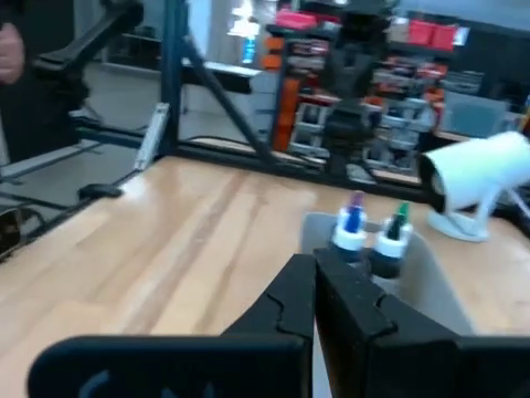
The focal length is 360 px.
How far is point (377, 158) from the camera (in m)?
2.35
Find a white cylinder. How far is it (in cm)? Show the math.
Position in the image: (473, 166)
Endpoints: (469, 141), (486, 192)
Size in the image = sqrt((486 - 469)^2 + (192 - 141)^2) = 54 px
Actual size: about 8.7 cm
Distance = focal length * actual size / size in the image = 360 * 8.7 / 54 = 58.0 cm
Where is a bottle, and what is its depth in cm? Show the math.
Position in the image: (384, 255)
Endpoints: (377, 242), (405, 250)
Size in the image = sqrt((405 - 377)^2 + (250 - 242)^2) = 29 px
Actual size: about 2.7 cm
Distance = focal length * actual size / size in the image = 360 * 2.7 / 29 = 33.5 cm
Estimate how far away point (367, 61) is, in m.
0.48
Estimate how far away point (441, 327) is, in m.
0.06
